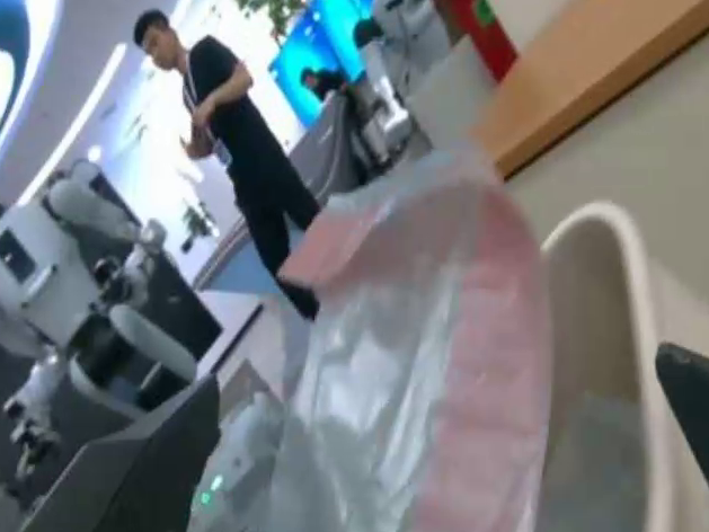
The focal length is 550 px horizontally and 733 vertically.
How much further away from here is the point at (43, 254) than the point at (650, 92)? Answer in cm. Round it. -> 164 centimetres
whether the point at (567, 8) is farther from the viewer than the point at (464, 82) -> No
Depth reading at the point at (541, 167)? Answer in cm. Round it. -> 45 centimetres
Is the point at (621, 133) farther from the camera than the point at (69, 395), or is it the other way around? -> The point at (69, 395)
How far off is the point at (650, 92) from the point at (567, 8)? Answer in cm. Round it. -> 39 centimetres
